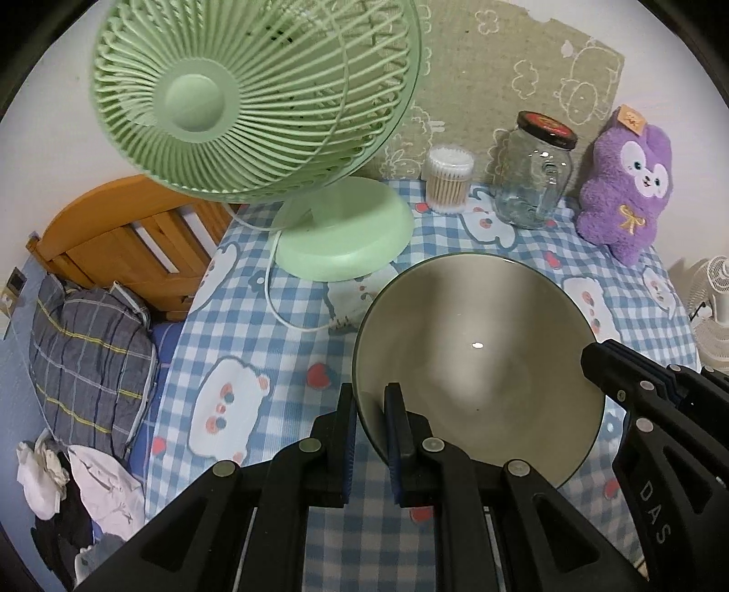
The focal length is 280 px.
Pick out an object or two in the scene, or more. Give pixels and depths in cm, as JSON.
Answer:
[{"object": "green desk fan", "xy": [255, 96], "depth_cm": 8.9}, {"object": "blue checked tablecloth", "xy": [274, 346], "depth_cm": 24.9}, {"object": "grey bowl", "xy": [479, 355], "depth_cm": 15.9}]

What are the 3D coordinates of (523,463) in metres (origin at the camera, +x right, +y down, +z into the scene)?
(0.045, 0.042, 0.064)

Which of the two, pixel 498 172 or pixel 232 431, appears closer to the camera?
pixel 232 431

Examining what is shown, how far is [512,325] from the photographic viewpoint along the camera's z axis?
15.0cm

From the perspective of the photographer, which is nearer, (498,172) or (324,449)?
(324,449)

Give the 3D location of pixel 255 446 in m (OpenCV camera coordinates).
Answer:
(-0.094, 0.107, 0.204)

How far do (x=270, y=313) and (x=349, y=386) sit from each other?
7.11 inches

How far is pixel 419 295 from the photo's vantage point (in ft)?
0.478

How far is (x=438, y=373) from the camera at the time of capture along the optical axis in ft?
0.523

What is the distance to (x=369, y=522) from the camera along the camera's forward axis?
0.559 ft

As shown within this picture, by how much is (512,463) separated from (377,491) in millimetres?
151

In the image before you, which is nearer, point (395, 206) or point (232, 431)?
point (232, 431)

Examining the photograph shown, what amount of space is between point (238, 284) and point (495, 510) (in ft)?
1.006

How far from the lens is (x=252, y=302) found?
275 mm

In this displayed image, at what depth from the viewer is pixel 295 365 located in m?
0.239

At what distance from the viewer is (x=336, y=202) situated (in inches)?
11.09

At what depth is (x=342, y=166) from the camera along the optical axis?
16.4 centimetres

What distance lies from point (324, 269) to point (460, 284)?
6.49 inches
